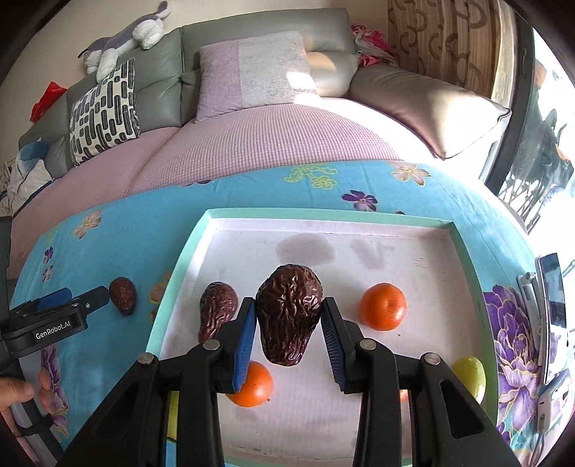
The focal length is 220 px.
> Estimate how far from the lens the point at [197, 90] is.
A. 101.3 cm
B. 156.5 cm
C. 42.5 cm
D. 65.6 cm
D
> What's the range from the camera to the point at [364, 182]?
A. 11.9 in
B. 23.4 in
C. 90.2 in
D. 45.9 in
A
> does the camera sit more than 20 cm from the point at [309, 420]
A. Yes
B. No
B
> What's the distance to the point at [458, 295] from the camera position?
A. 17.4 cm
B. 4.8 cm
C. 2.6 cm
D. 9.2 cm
A
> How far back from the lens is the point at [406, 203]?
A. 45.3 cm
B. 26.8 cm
B
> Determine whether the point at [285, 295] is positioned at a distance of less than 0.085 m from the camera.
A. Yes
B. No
B
